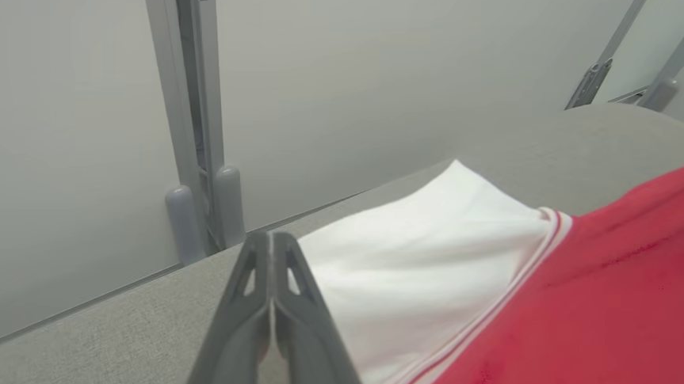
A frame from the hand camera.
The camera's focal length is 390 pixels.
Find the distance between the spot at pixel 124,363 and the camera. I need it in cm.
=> Approximately 21.1 cm
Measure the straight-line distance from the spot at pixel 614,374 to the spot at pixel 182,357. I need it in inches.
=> Approximately 10.7 in
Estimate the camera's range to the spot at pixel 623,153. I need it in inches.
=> Approximately 20.2 in
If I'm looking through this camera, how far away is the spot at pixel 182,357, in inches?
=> Approximately 8.6 in
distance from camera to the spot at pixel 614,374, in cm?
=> Approximately 26.2 cm
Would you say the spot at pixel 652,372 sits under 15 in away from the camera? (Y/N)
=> Y
